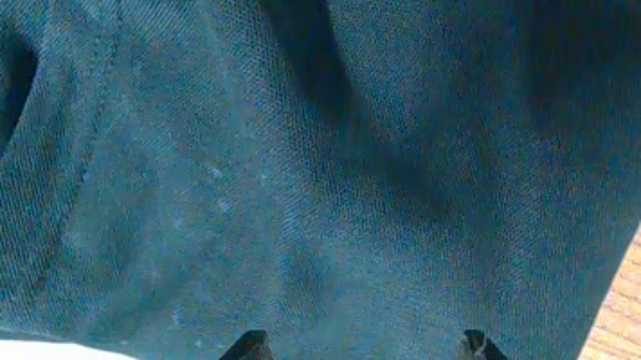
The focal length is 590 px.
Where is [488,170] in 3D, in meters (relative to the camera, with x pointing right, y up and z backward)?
(0.042, 0.003, -0.144)

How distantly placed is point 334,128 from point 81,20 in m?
0.069

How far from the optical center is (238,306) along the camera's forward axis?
16.8cm

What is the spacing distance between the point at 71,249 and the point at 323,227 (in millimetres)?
71

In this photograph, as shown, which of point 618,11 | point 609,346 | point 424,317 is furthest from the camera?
point 609,346

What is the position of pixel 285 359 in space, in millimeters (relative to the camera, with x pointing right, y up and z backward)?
(-10, -53, -177)

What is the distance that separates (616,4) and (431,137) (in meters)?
0.056

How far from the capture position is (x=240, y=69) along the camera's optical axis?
0.138 meters

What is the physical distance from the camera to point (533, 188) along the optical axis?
0.144m

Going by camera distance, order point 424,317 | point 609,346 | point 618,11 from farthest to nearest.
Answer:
point 609,346, point 424,317, point 618,11

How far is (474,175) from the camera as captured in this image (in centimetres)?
14.4

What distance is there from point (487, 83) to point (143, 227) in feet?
0.326

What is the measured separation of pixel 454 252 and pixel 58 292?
109 mm

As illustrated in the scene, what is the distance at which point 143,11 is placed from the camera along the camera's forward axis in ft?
0.462

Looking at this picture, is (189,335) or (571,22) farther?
(189,335)

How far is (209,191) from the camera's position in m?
0.156

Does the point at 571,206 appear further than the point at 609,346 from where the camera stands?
No

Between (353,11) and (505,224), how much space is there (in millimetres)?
66

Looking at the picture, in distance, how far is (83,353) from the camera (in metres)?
0.216

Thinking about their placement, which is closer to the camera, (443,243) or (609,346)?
(443,243)

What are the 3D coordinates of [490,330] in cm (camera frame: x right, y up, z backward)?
(4.6, -4.1, -15.6)

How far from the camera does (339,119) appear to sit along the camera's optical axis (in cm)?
14.2

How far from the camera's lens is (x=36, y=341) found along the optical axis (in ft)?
0.698
